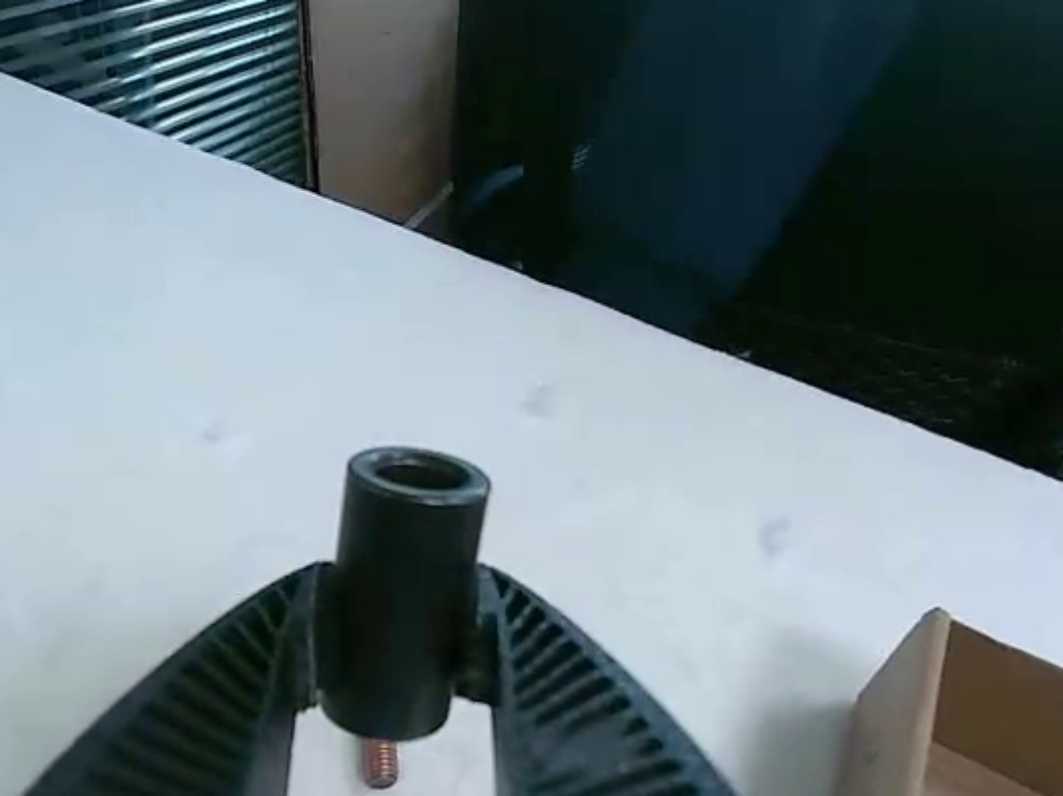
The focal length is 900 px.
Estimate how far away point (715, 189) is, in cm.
48.0
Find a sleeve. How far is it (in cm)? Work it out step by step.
Pixel: (412, 586)
Edges: (375, 738), (428, 450)
Size in the image = √((428 − 375)² + (738 − 450)²) = 293 px
Actual size ≈ 4.1 cm
Depth = focal length × actual size ÷ size in the image = 900 × 4.1 ÷ 293 = 12.6 cm
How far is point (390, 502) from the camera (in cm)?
11.5
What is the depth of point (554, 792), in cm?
8.8
